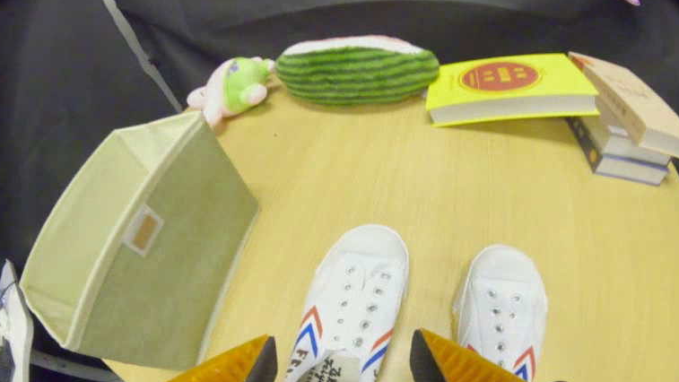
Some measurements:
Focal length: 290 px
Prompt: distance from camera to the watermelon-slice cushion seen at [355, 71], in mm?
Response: The camera is 427 mm from the watermelon-slice cushion seen at [355, 71].

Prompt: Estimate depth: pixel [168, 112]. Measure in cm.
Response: Close to 89.9 cm.

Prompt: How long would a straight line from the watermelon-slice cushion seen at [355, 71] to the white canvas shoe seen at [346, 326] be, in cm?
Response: It's about 41.0 cm.

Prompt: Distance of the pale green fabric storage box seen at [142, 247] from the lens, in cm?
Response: Maybe 20.4 cm.

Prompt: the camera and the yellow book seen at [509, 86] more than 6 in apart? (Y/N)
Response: Y

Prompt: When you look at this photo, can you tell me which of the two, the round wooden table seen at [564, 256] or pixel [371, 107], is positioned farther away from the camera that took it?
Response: Pixel [371, 107] sits farther back.

